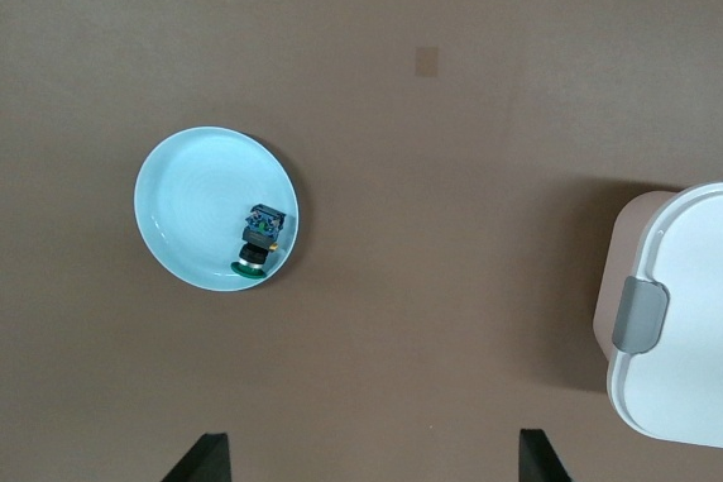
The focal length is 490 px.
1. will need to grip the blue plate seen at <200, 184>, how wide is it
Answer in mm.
It measures about 185mm.
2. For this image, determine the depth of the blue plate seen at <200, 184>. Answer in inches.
The camera is 21.6in from the blue plate seen at <200, 184>.
